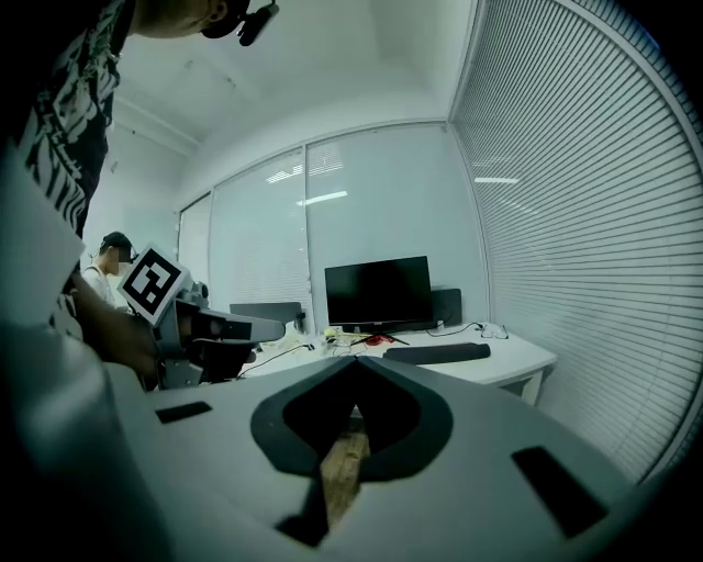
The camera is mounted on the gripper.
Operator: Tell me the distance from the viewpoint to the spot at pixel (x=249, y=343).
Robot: Roughly 16.0 cm
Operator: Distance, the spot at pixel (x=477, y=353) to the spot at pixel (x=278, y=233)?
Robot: Roughly 151.4 cm
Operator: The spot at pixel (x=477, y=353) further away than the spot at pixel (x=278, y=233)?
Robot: No
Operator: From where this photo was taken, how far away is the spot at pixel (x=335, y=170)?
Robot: Roughly 121.1 cm
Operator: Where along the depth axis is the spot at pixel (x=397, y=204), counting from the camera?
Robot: Roughly 111.2 cm
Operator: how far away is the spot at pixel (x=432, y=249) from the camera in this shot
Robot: Roughly 106.0 cm
